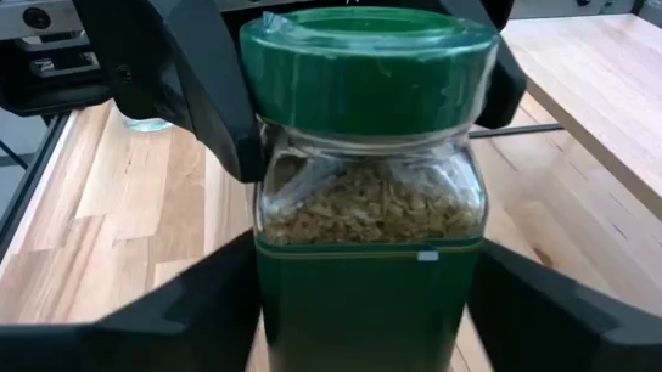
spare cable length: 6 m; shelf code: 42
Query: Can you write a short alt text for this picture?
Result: A robot gripper around a green-lidded glass jar of dried herbs above a wooden work surface.
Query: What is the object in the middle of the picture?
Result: A jar of dried herbs
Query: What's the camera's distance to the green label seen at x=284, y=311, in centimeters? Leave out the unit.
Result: 7.8
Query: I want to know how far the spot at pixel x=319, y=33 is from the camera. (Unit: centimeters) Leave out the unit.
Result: 6.2
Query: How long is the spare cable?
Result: 6 m
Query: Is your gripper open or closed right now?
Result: Your gripper is partly open, with its fingers on either side of a jar.
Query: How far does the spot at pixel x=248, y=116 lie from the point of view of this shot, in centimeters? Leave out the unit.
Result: 6.4
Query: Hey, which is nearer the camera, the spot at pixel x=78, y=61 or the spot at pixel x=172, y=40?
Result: spot at pixel x=172, y=40
